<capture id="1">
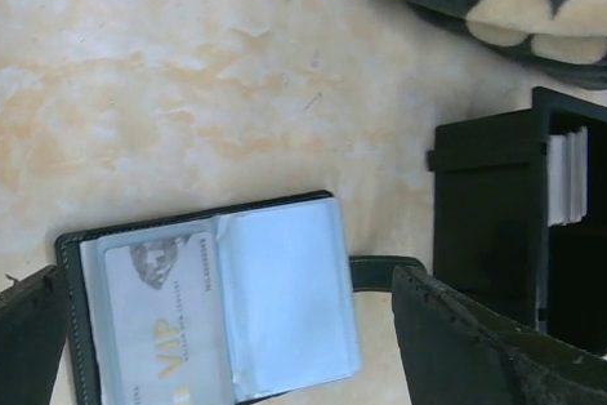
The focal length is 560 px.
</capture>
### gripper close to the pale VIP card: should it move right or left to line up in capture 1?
left

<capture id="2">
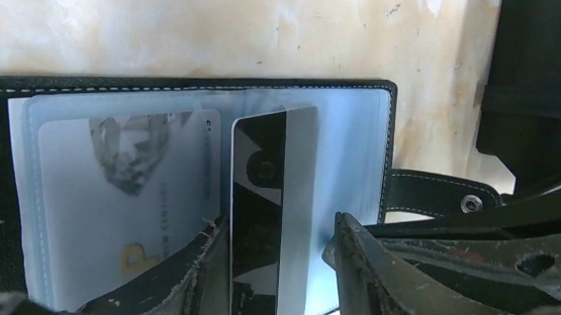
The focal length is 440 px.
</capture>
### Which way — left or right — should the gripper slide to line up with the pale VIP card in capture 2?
left

